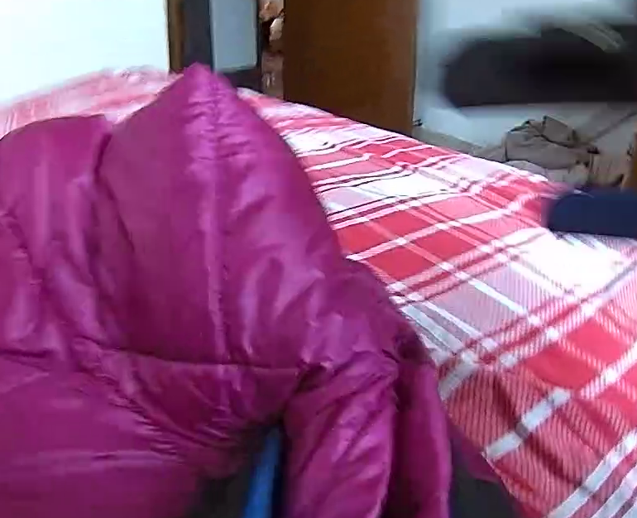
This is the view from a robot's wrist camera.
The distance between the lens and pixel 276,256 is 128 millimetres.
Straight-line distance, pixel 28,475 to pixel 258,318: 83 millimetres.
The distance from pixel 276,256 to pixel 318,49 is 2363 millimetres.
